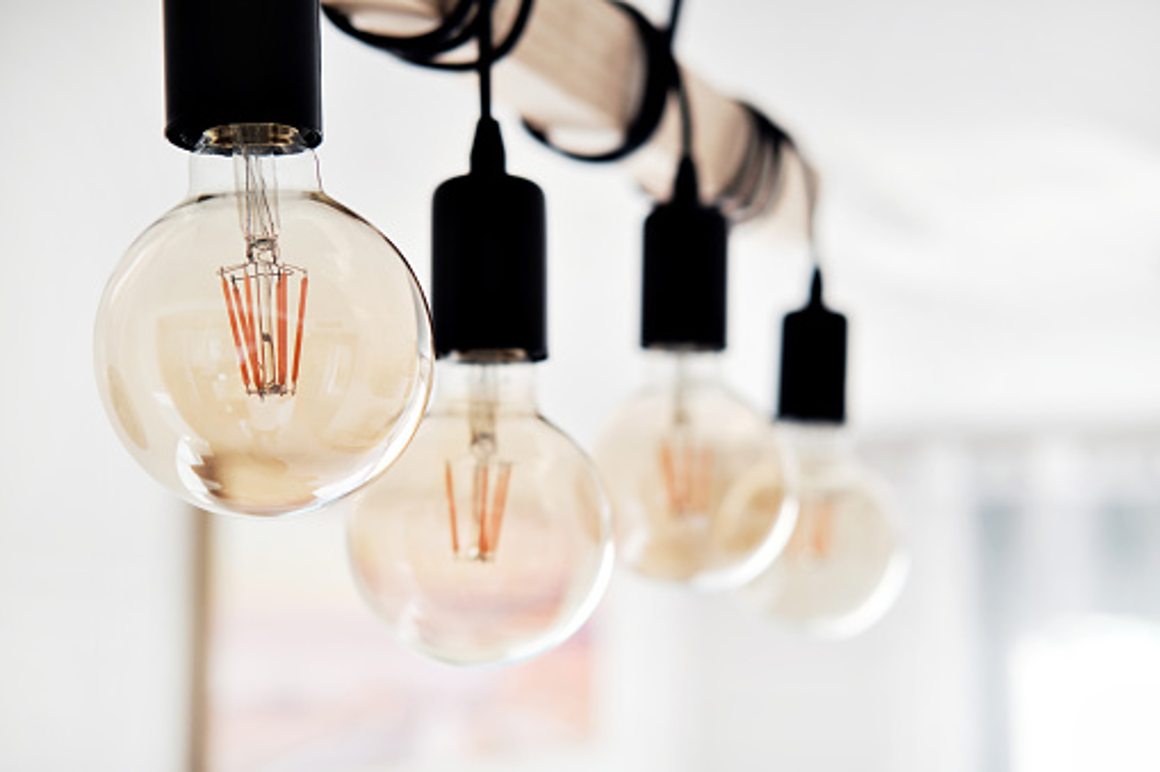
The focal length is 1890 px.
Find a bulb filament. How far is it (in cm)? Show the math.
Pixel: (263, 288)
Endpoints: (251, 149), (272, 395)
Apparent span = √((272 − 251)² + (395 − 149)²) = 247 px
Real span ≈ 7.0 cm
Depth = focal length × real span / apparent span = 1890 × 7.0 / 247 = 53.6 cm
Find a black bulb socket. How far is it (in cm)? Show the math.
Pixel: (488, 258)
Endpoints: (486, 119), (491, 351)
Apparent span = √((491 − 486)² + (351 − 119)²) = 232 px
Real span ≈ 8.1 cm
Depth = focal length × real span / apparent span = 1890 × 8.1 / 232 = 66.0 cm
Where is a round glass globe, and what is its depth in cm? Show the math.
Pixel: (260, 335)
Endpoints: (242, 130), (279, 513)
Apparent span = √((279 − 242)² + (513 − 130)²) = 385 px
Real span ≈ 11.1 cm
Depth = focal length × real span / apparent span = 1890 × 11.1 / 385 = 54.5 cm
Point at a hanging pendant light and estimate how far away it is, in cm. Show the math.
Pixel: (828, 493)
Endpoints: (814, 274), (837, 634)
Apparent span = √((837 − 814)² + (634 − 274)²) = 361 px
Real span ≈ 19.1 cm
Depth = focal length × real span / apparent span = 1890 × 19.1 / 361 = 100.0 cm
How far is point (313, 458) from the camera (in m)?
0.547
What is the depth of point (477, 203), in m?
0.660
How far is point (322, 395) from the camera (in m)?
0.542
